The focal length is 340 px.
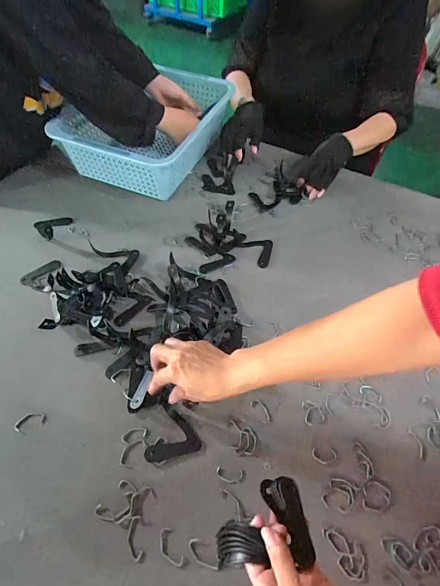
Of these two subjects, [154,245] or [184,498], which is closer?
[184,498]

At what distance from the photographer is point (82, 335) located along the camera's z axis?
1.780 ft

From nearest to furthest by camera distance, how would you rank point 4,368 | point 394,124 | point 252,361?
point 252,361 < point 4,368 < point 394,124

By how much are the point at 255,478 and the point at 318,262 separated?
1.362 ft

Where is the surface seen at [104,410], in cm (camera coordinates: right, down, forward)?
(-16.9, 17.2, 48.3)

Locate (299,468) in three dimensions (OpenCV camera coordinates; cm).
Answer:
(10.6, 23.5, 44.3)

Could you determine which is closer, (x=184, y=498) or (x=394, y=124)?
(x=184, y=498)

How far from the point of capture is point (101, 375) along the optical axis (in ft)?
1.676

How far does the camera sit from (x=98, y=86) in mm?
666

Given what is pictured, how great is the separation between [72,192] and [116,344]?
416 mm

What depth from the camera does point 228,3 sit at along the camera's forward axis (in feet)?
7.277

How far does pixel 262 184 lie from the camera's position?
812 millimetres

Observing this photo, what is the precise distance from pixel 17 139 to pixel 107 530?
0.760 m

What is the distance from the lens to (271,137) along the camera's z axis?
932 millimetres

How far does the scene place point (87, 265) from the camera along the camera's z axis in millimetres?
643

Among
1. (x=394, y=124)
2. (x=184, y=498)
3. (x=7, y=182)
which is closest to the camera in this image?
(x=184, y=498)

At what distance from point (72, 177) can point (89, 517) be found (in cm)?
68.2

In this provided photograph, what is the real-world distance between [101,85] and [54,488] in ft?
2.294

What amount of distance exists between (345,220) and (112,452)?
636mm

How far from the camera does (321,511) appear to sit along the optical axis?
1.368 feet

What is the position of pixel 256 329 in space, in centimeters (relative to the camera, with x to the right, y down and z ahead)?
(6.2, 6.2, 56.2)

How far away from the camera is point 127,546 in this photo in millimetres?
386
